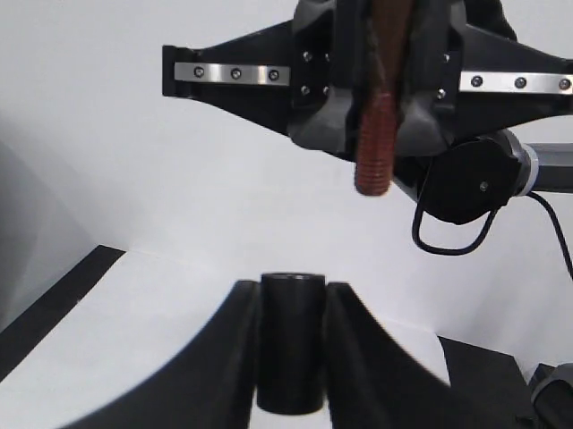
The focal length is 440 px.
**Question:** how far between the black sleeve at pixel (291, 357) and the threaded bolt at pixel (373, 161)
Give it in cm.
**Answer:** ~4.9 cm

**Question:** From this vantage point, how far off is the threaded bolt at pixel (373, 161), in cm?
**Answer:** Roughly 9.8 cm.

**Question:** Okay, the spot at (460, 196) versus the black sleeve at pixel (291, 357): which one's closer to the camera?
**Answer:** The black sleeve at pixel (291, 357) is nearer the lens.

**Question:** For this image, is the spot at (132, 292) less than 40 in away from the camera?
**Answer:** yes

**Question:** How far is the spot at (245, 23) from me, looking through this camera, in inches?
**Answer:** The camera is 23.5 in from the spot at (245, 23).

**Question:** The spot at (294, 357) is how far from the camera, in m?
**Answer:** It's 0.103 m away.

